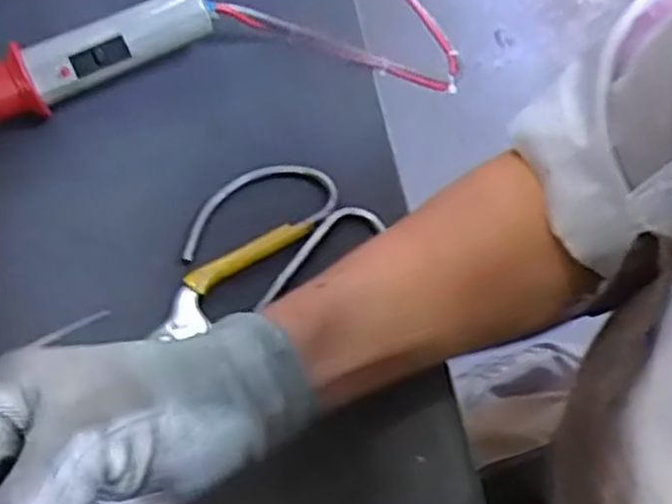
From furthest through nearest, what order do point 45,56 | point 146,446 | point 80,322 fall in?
point 45,56, point 80,322, point 146,446

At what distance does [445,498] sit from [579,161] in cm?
15.8

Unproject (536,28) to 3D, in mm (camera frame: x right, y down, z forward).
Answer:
(401, -450, 1600)

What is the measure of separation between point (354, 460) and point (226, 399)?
4.20 inches

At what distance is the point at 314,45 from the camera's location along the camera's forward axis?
1.538 ft

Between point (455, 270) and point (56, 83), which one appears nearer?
point (455, 270)

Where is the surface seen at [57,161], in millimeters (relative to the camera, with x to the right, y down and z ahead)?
(-159, -52, 439)

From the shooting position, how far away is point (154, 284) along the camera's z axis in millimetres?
397

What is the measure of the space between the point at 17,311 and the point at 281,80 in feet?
0.663

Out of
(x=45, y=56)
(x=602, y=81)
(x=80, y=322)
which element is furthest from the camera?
(x=45, y=56)

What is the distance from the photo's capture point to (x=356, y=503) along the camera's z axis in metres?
0.347

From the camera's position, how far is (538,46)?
61.98 inches

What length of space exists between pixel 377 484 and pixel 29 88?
28.1 cm

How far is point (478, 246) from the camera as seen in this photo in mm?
336

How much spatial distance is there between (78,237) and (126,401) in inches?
7.35

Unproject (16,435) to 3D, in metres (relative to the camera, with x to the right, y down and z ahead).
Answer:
(-0.104, 0.060, 0.248)

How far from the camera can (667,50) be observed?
0.973 feet

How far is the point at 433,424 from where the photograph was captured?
0.364 m

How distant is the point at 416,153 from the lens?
1.400 metres

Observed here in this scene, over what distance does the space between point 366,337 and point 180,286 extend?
121mm

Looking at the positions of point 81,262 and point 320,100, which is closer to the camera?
point 81,262

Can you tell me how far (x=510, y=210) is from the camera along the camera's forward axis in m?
0.348

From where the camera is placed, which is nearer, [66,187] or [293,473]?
[293,473]
